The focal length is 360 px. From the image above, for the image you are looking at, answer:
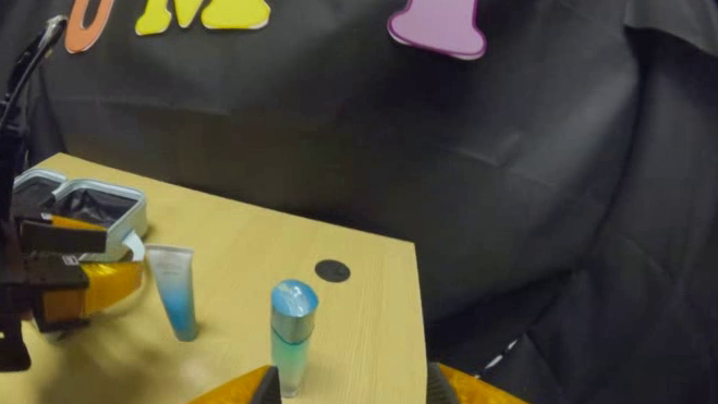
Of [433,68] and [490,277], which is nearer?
[433,68]

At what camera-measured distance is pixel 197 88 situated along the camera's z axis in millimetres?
612

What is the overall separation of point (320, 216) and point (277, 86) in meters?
0.297

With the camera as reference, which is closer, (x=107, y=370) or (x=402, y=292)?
(x=107, y=370)

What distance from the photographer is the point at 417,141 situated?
624mm

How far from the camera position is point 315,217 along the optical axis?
2.333 feet

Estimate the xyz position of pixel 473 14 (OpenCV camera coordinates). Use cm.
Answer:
(19.2, -36.3, 50.6)

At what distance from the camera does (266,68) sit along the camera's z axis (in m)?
0.577

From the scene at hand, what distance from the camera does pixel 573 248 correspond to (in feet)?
2.361

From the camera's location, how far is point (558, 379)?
2.236ft

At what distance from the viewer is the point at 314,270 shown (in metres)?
0.544

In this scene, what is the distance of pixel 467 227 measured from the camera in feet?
2.296

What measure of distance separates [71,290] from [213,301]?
0.254 metres

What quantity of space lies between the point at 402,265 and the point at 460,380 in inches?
19.90

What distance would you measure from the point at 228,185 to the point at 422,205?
391 millimetres

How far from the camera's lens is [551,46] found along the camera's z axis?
0.536m

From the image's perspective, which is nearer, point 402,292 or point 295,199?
point 402,292

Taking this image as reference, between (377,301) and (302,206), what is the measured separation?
0.935ft

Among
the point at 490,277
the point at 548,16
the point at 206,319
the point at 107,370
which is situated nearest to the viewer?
the point at 107,370

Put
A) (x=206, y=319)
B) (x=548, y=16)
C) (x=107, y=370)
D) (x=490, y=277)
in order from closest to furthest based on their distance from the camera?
(x=107, y=370), (x=206, y=319), (x=548, y=16), (x=490, y=277)

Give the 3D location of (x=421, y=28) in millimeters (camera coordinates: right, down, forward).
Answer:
(103, -325, 521)

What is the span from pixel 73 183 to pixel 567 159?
3.055 ft

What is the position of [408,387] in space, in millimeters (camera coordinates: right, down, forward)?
(61, 244, 366)
